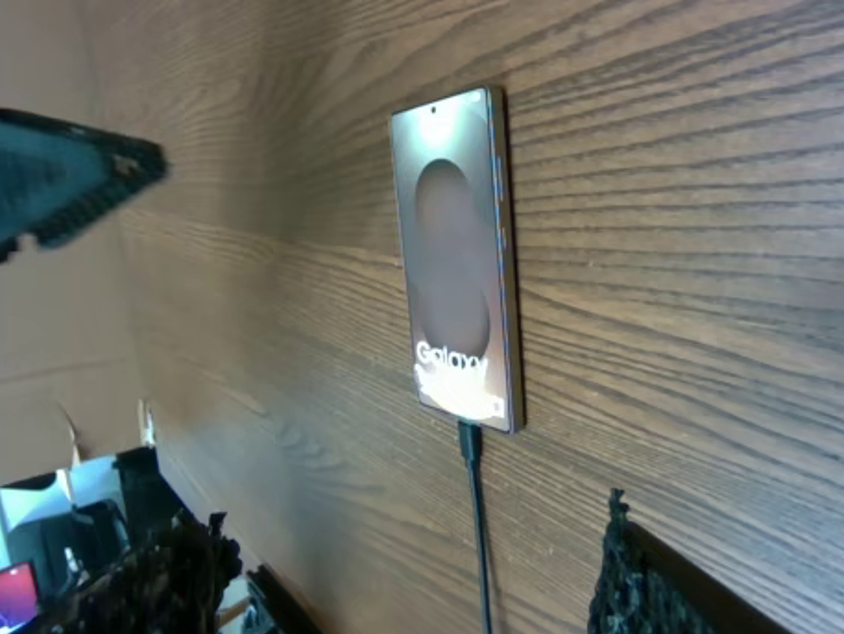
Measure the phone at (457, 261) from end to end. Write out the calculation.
Actual span ≈ 15.9 cm
Opposite edges: (446, 98), (468, 419)
Apparent span = √((468 - 446)² + (419 - 98)²) = 322 px
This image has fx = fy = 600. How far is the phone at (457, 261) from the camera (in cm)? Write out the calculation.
Depth = focal length × actual span / apparent span = 600 × 15.9 / 322 = 29.6 cm
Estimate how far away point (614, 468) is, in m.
0.258
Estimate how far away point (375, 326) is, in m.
0.382
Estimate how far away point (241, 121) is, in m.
0.479
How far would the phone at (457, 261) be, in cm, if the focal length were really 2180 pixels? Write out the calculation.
Depth = focal length × actual span / apparent span = 2180 × 15.9 / 322 = 107.6 cm
